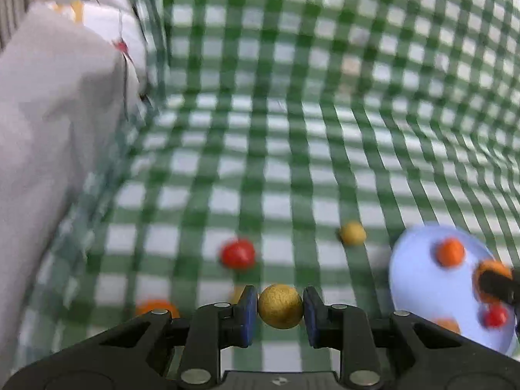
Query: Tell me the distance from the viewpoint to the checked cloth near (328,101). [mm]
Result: About 493 millimeters.
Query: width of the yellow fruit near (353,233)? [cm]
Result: Something like 3.0 centimeters.
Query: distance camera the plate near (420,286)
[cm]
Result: 29.5 centimeters, roughly.
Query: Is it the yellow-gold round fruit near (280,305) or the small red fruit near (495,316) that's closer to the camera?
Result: The yellow-gold round fruit sits closer.
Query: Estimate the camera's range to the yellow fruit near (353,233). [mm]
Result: Around 317 millimeters.
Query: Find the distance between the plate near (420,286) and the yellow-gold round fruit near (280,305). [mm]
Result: Straight line: 226 millimeters.
